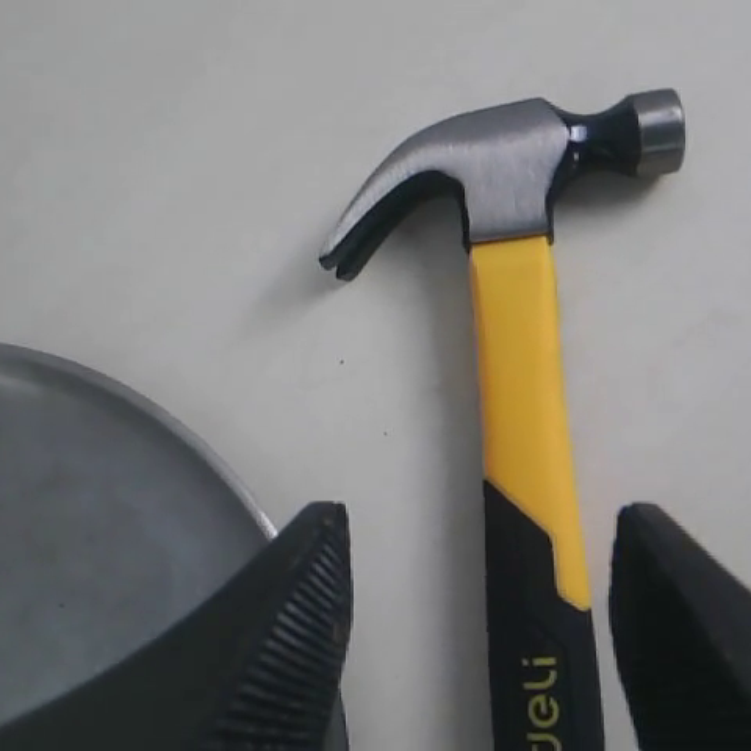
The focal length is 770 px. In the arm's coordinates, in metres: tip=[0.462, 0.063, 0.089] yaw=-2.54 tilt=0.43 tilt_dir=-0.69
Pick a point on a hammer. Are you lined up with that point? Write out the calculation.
Hammer: pixel (504, 160)
Where the gripper would land: (513, 482)
Error right in the image ≈ -0.004 m
Error up in the image ≈ 0.091 m
Image right, in the arm's axes = (cos(yaw), sin(yaw)) = (cos(-2.54), sin(-2.54)) = (-0.824, -0.566)
Image up, in the arm's axes = (-sin(yaw), cos(yaw)) = (0.566, -0.824)
Move = error right · image right + error up · image up = -0.004 · (-0.824, -0.566) + 0.091 · (0.566, -0.824) = (0.055, -0.073) m
New position = tip + move = (0.462, 0.063) + (0.055, -0.073) = (0.517, -0.010) m
Distance to move = √(0.055² + (-0.073)²) = 0.091 m
Lined up (within 0.02 m)? 0.091 ≥ 0.02, so no
